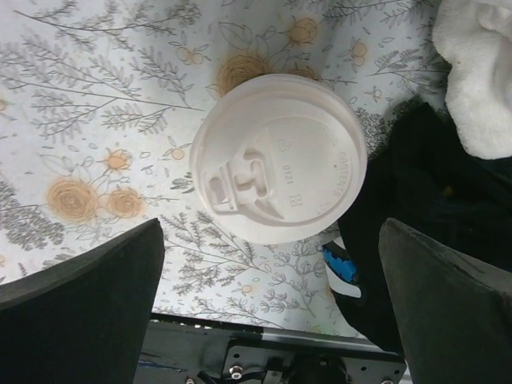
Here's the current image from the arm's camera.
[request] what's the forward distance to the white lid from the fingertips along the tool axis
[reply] 44 millimetres.
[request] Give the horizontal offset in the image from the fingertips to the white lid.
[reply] Right: 3 millimetres.
